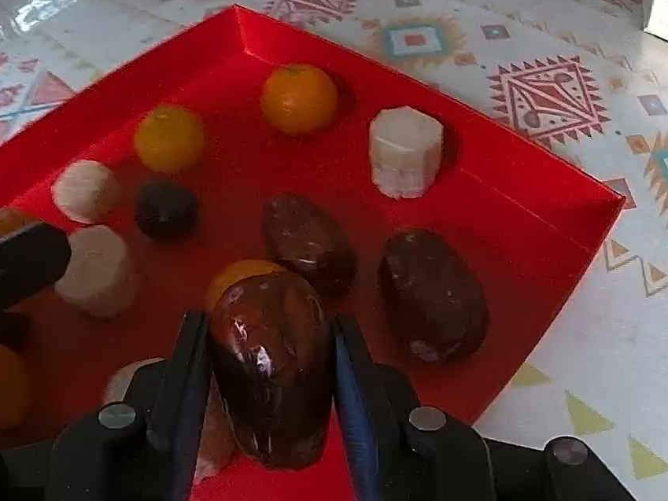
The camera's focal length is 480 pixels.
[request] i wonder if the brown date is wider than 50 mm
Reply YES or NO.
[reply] NO
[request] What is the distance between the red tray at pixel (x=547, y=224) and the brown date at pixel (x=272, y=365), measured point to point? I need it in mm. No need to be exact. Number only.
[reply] 139
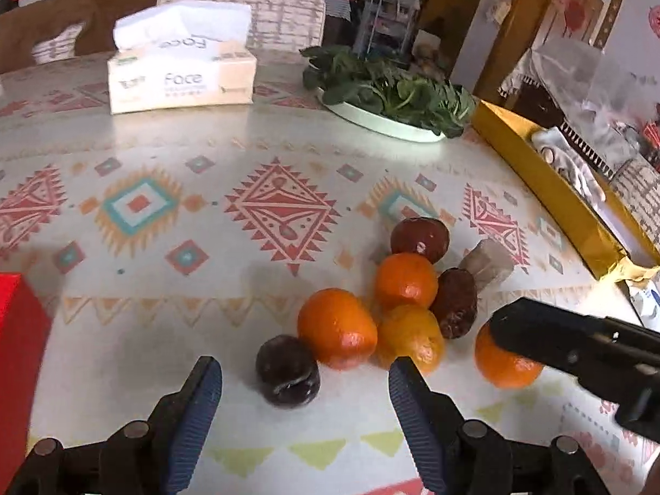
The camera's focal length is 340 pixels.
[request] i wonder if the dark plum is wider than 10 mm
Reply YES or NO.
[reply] YES
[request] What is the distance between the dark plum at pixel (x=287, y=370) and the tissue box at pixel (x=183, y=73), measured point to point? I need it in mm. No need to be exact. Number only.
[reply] 269
